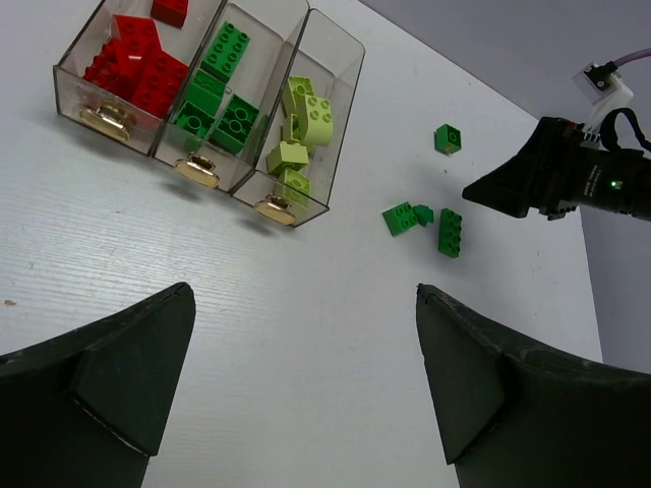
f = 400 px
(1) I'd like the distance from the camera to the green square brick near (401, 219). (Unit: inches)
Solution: 19.2in
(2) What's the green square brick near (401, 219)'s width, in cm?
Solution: 3.8cm
